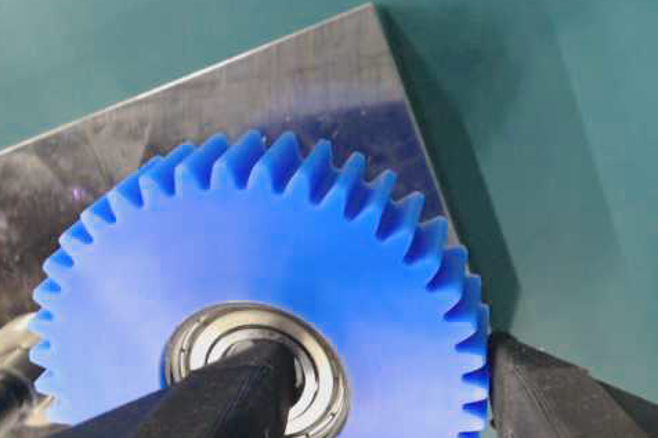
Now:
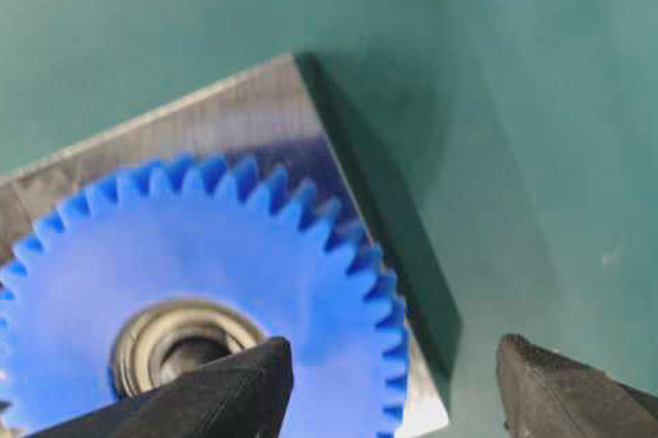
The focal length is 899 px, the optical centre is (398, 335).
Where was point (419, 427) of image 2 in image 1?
hidden
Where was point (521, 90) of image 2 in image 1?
[595, 54]
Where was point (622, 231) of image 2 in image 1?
out of view
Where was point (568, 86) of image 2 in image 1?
[643, 52]
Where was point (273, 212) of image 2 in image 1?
moved
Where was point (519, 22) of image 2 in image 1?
out of view
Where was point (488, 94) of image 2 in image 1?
[562, 57]
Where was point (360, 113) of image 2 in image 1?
[431, 72]
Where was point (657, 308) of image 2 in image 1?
out of view
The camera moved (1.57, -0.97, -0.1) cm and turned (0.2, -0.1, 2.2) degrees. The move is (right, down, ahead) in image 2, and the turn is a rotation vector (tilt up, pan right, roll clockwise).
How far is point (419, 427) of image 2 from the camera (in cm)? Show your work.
In image 1: hidden, so can't triangulate
Estimated depth ≈ 22.5 cm
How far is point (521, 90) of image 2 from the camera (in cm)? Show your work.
In image 1: (595, 54)
Lens distortion: small
With the camera's turn undone = (595, 54) rotated by (-0.2, 0.1, -2.2) degrees = (586, 50)
Parallax in x = 586 - 521 = 65 px
Pixels from centre = 586 - 398 = 188 px
Depth = (focal length · move right - pixels from centre · move ahead) / parallax = (899 · 1.57 - 188 · (-0.1)) / 65 = (1411.43 - (-18.8)) / 65 = 1430.23 / 65 = 22.0 cm
